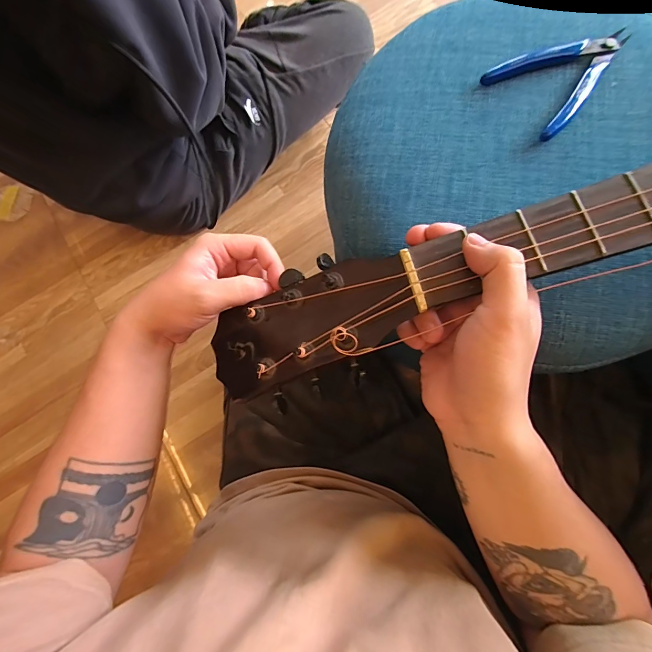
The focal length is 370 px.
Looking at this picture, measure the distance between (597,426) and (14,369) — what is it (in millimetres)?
975

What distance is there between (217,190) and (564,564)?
2.215 ft

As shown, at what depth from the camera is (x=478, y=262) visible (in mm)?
215

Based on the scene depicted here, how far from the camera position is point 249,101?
1.977ft

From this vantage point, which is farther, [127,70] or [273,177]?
[273,177]

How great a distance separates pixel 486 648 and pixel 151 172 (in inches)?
24.69

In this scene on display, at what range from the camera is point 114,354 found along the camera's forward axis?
0.300 meters

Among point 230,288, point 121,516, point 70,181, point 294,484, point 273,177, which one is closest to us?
point 230,288

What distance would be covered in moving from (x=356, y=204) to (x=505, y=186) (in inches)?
4.67

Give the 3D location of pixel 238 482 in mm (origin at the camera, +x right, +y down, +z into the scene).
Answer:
(-117, 209, 489)

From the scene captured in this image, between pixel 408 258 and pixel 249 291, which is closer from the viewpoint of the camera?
pixel 408 258

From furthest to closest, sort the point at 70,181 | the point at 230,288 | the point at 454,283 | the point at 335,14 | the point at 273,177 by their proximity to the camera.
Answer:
the point at 273,177 → the point at 335,14 → the point at 70,181 → the point at 230,288 → the point at 454,283

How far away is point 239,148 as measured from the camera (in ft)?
2.038

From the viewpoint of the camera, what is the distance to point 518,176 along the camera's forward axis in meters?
0.289

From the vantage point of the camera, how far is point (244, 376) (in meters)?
0.290

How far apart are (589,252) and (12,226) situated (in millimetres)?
1028

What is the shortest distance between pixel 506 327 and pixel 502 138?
0.187 meters

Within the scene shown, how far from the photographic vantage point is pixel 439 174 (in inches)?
11.70

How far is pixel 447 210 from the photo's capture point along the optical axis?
292 millimetres

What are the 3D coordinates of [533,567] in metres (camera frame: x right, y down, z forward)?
(0.152, 0.177, 0.269)

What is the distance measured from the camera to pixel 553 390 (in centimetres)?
45.2

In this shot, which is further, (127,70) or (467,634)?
(127,70)

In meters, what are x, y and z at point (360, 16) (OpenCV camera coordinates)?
(0.058, -0.518, 0.611)
